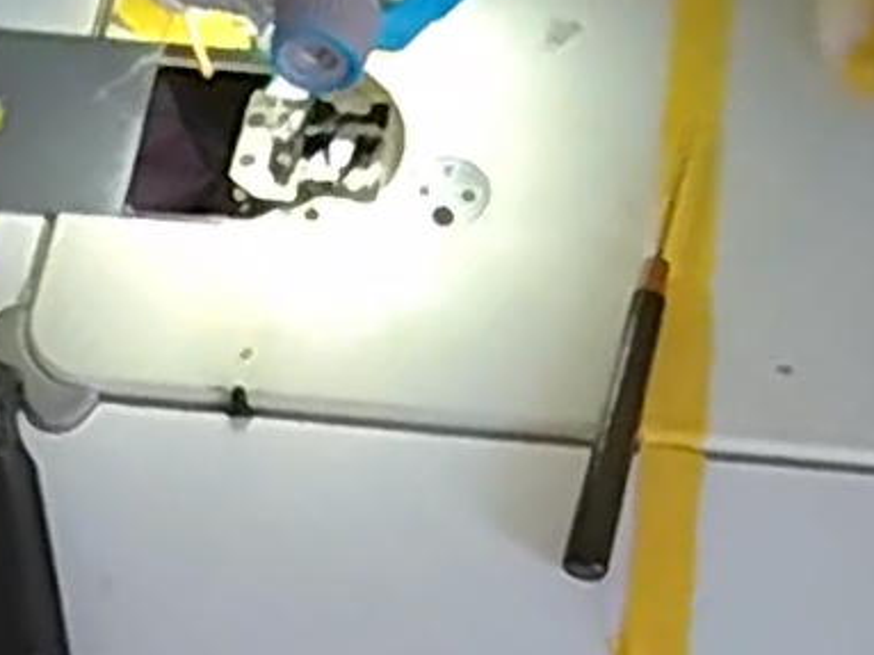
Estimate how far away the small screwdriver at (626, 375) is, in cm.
40.3
